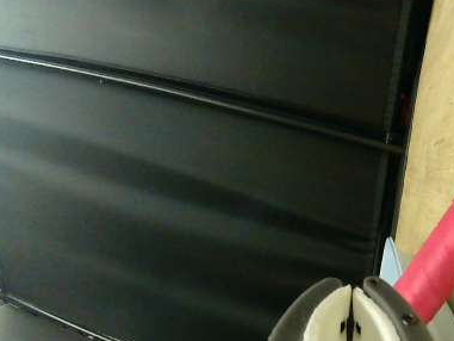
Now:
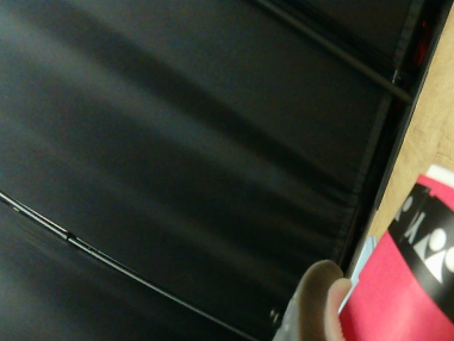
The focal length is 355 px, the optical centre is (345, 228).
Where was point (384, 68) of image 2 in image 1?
[377, 135]
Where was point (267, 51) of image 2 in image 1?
[286, 138]
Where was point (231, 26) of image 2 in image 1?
[258, 125]
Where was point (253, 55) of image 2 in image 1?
[276, 142]
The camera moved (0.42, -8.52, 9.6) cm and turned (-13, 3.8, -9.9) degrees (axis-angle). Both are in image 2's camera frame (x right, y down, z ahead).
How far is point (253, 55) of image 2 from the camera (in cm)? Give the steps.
Same point in image 1: (276, 142)
Lens distortion: small
Without the rotation = (276, 142) rotated by (13, -3.8, 9.9) degrees = (269, 34)
Parallax in y = 34 - 55 = -21 px
Pixels from centre = 34 - 228 = -194 px
Depth = (focal length × move down - pixels from centre × move ahead) / parallax = (355 × (-8.52) - (-194) × 9.6) / (-21) = (-3024.6 - (-1862.4)) / (-21) = -1162.2 / (-21) = 55.3 cm
